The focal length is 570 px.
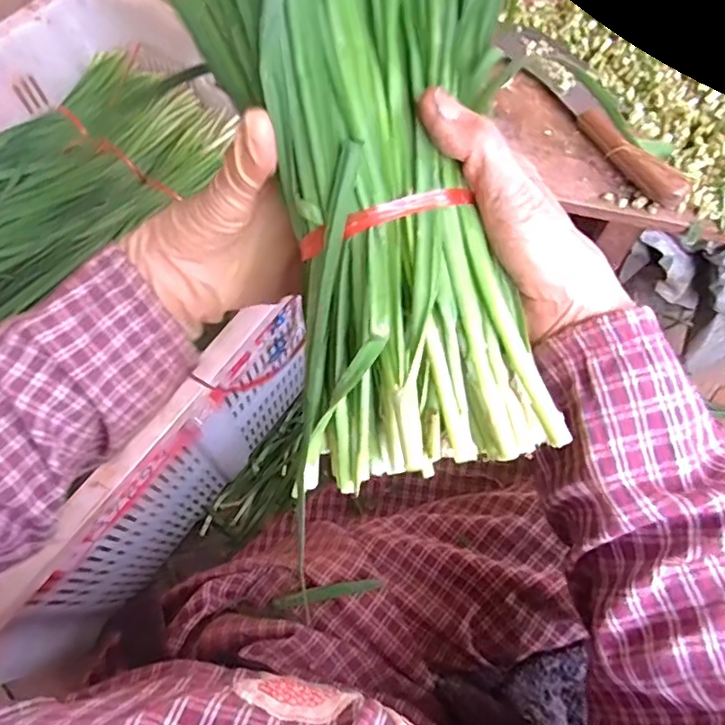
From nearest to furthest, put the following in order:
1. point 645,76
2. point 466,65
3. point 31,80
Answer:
point 466,65
point 645,76
point 31,80

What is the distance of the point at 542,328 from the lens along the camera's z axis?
25.9cm

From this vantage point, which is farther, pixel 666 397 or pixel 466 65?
pixel 466 65

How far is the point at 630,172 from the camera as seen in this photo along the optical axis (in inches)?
19.96

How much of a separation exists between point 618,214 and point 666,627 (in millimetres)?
390

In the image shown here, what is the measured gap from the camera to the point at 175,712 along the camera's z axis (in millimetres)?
200

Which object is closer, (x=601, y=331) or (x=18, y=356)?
(x=601, y=331)

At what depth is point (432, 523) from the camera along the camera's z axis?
405 mm

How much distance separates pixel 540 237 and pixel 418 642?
10.45 inches

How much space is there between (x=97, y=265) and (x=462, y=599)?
0.292 meters

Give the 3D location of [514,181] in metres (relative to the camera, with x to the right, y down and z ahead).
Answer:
(0.062, -0.074, 0.236)

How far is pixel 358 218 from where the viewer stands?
23.3 cm

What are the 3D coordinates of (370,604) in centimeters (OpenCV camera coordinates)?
(0.5, 15.4, 36.5)

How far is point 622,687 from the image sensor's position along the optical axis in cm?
24.1

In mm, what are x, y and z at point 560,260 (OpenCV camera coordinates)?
(84, -43, 243)

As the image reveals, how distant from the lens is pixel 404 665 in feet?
1.168

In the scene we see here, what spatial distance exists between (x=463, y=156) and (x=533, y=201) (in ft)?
0.114

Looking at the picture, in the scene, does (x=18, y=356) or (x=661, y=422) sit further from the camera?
(x=18, y=356)

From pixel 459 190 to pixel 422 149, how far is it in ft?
0.077

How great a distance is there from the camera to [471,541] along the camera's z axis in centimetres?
39.0

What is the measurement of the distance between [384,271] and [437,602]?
242 millimetres

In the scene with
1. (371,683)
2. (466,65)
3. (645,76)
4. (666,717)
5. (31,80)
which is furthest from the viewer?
(31,80)

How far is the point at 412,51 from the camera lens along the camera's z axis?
0.801 feet
